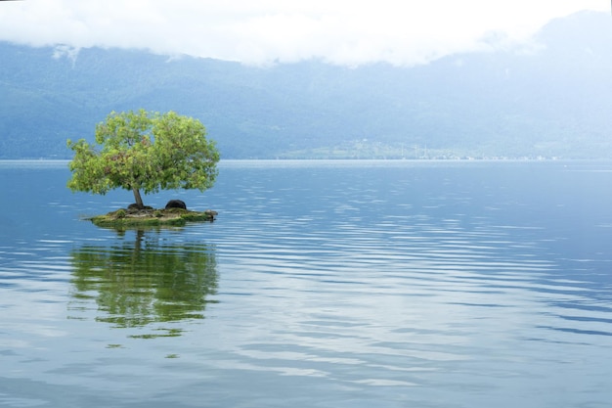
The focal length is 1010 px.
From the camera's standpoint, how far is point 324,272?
46.7m

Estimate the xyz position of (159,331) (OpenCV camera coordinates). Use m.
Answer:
(-4.38, 3.81, 30.12)

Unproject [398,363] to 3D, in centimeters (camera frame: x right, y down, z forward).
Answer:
(238, 410, 2589)

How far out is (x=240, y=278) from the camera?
44.1m

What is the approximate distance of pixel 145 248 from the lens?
59.9 meters

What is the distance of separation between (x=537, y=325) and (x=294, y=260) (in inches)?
864

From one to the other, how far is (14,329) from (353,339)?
1026 cm

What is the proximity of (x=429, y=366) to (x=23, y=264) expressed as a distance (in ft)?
98.2

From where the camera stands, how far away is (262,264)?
50000 millimetres

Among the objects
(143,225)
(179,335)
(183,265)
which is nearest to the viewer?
(179,335)

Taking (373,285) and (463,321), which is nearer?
(463,321)

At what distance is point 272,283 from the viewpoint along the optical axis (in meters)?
42.3

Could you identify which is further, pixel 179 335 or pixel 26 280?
pixel 26 280

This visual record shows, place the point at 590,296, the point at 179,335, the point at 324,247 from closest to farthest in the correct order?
the point at 179,335
the point at 590,296
the point at 324,247

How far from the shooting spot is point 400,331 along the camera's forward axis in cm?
3050

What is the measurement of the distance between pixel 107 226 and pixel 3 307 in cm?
4484

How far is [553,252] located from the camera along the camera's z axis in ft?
192

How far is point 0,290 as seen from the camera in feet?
130

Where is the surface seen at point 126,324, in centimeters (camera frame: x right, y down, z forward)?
(-559, 375, 3133)

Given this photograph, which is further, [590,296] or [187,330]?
[590,296]

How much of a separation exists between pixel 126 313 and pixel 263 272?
44.2 feet

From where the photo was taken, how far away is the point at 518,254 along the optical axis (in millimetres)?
56875

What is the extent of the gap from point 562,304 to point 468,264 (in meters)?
13.8
